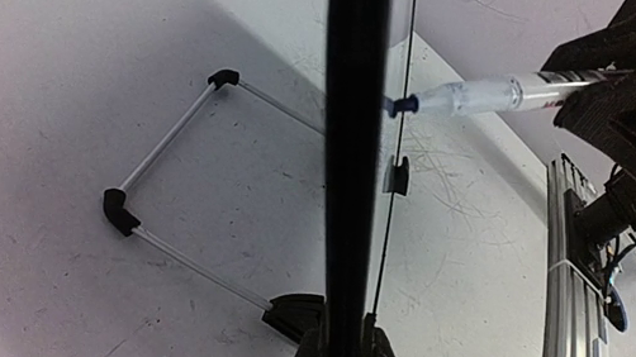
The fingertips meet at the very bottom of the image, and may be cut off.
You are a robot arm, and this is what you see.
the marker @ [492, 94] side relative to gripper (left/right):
right
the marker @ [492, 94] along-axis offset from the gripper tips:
4 cm
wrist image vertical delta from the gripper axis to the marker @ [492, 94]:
up by 5 cm
